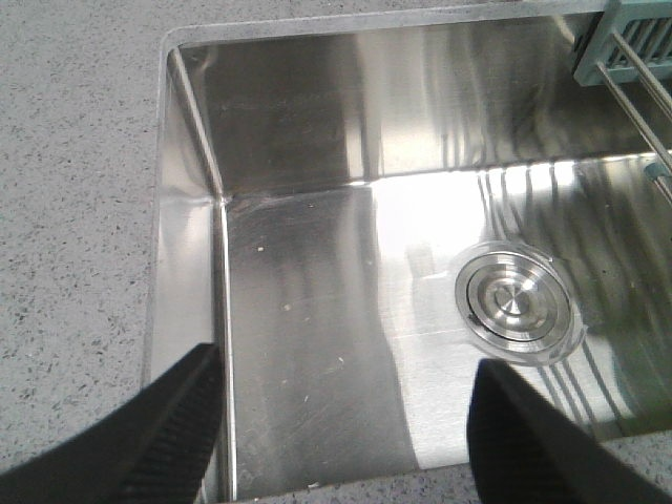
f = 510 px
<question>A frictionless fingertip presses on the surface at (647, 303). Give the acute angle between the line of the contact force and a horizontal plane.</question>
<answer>87°.</answer>
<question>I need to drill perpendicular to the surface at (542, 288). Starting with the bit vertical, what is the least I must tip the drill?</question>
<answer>3°.</answer>
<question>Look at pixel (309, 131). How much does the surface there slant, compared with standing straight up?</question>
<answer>0°.</answer>
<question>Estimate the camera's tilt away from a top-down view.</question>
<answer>33°.</answer>
